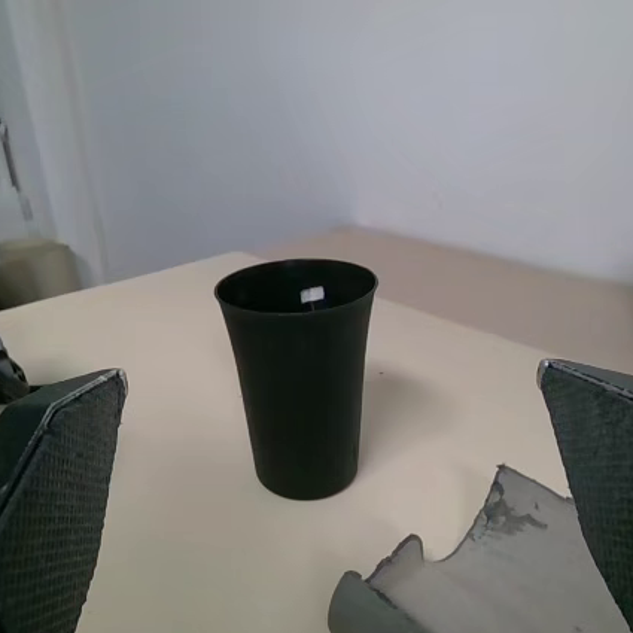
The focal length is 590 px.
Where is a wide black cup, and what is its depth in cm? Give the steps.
Position in the image: (283, 294)
Edges: (296, 259), (296, 498)
Span in pixels = 498 − 259 = 239 px
True span ≈ 13.3 cm
Depth = focal length × true span ÷ span in pixels = 590 × 13.3 ÷ 239 = 32.8 cm
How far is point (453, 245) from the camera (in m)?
0.718
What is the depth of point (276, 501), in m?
0.323
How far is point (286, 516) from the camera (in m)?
0.312
